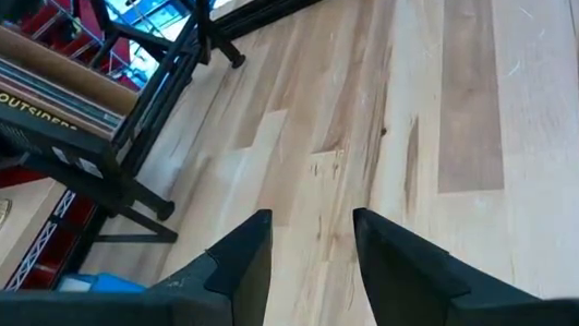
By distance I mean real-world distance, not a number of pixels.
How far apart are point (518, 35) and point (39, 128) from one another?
18.38 inches

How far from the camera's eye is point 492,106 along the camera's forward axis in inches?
11.24

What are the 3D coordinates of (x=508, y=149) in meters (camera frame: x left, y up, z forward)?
(-0.158, 0.009, 0.258)

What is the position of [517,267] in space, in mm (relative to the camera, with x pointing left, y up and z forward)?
(-137, -63, 214)

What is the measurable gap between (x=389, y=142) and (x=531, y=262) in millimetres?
145

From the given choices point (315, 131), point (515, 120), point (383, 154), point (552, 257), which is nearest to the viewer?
point (552, 257)

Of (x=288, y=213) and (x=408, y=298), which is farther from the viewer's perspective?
(x=288, y=213)

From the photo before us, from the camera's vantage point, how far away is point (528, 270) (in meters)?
0.210

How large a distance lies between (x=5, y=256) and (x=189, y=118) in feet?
1.116

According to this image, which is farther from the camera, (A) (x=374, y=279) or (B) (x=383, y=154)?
(B) (x=383, y=154)

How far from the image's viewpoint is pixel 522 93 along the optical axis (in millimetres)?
278

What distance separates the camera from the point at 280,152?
0.399m

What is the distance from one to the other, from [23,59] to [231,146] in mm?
251

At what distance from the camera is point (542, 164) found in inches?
9.45

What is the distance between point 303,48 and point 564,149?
346 millimetres

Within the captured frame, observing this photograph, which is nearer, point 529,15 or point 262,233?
point 262,233

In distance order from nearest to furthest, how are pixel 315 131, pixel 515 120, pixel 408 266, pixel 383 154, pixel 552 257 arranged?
pixel 408 266, pixel 552 257, pixel 515 120, pixel 383 154, pixel 315 131

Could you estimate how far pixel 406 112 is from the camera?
13.02 inches

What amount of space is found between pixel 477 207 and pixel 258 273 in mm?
214

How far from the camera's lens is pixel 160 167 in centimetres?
54.0

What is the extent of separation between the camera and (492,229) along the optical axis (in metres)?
0.233

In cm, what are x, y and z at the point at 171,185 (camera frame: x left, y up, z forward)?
(16.6, -3.2, 49.1)

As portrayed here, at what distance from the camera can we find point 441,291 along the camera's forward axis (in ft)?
0.199
